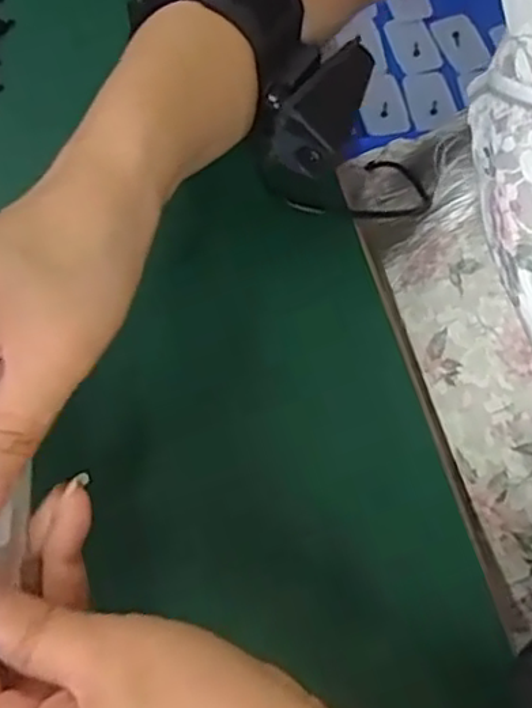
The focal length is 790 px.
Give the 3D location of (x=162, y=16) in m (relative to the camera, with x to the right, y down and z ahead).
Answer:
(-0.040, -0.129, 0.286)

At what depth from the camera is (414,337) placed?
38.1 centimetres

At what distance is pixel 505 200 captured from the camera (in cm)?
26.5

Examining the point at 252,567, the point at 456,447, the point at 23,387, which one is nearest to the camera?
the point at 23,387

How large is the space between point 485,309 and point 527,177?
10.9cm

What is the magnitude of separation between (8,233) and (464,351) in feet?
0.710

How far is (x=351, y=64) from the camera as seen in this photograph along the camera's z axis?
0.325 metres

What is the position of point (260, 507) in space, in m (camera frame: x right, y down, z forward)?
(-0.003, 0.061, 0.328)

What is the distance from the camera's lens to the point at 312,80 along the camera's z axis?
309mm

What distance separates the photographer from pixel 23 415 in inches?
9.40

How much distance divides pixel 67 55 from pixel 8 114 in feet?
0.154

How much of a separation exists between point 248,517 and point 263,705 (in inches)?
4.60

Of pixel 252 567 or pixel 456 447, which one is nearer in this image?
pixel 252 567

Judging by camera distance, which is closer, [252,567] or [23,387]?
[23,387]

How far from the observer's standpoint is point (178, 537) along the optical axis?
32.0 cm

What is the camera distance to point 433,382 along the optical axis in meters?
0.376

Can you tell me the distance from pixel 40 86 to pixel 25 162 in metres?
0.044

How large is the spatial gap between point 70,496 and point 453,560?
0.496 ft

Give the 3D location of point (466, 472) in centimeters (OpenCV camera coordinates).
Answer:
(9.0, 5.2, 37.0)

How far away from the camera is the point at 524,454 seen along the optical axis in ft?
1.152

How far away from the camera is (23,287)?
22.5cm

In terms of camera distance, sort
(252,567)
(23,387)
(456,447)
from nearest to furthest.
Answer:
(23,387) < (252,567) < (456,447)

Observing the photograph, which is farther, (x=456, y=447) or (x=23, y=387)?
(x=456, y=447)
